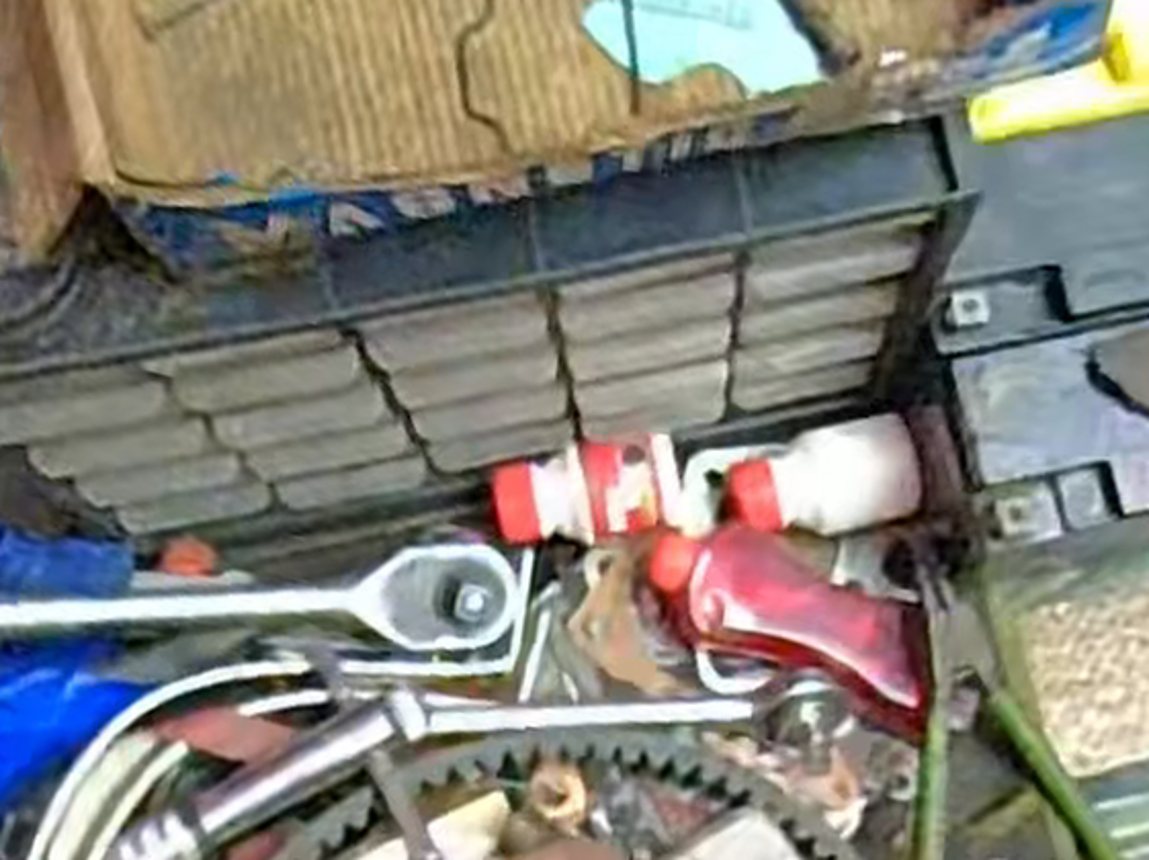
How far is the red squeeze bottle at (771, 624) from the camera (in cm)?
58.2
